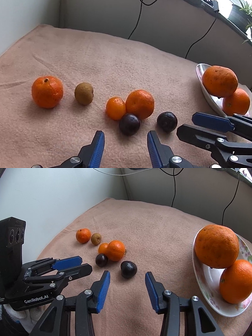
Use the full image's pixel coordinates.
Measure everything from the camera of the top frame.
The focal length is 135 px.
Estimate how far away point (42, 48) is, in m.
0.207
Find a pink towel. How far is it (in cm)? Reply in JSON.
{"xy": [63, 59], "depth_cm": 20.5}
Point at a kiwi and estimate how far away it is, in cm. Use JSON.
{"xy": [83, 93], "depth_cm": 15.2}
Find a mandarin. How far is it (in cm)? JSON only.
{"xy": [47, 92], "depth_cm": 12.9}
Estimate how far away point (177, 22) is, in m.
0.387
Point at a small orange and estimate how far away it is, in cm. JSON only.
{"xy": [115, 108], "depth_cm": 15.4}
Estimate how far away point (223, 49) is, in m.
0.456
